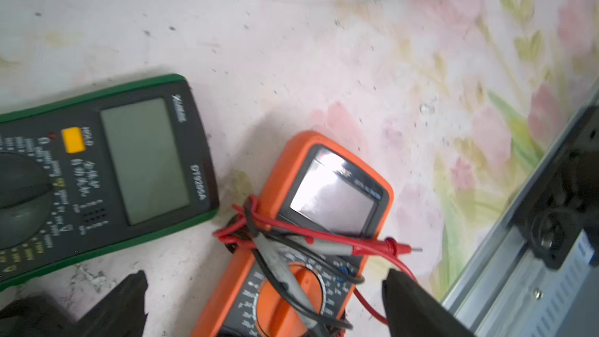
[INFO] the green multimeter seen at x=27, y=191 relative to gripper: left: 11.8cm / up: 0.8cm / forward: 4.3cm
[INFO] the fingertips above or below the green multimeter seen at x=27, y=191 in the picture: below
